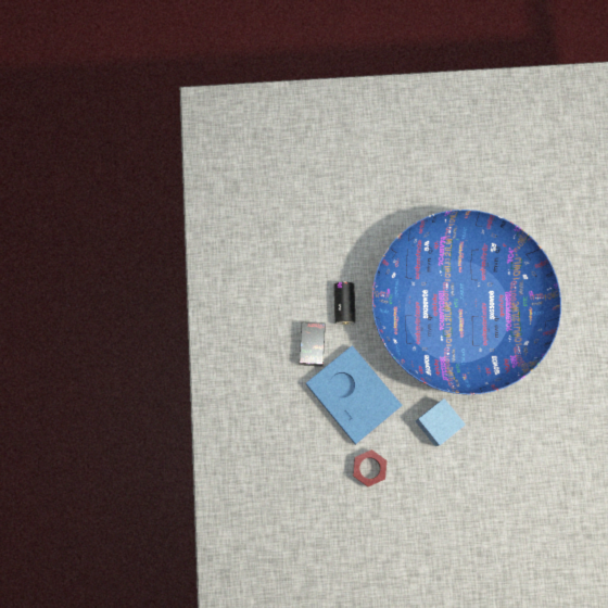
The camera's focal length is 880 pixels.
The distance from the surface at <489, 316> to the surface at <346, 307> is 18.1 centimetres.
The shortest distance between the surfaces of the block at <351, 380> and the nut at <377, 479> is 1.3 centimetres.
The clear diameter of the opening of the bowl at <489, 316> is 22.1 centimetres.
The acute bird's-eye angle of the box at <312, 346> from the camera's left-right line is 87 deg.
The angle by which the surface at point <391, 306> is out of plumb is 46 deg.
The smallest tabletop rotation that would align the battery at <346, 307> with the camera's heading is 1 deg.
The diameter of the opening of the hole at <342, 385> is 3.2 centimetres.
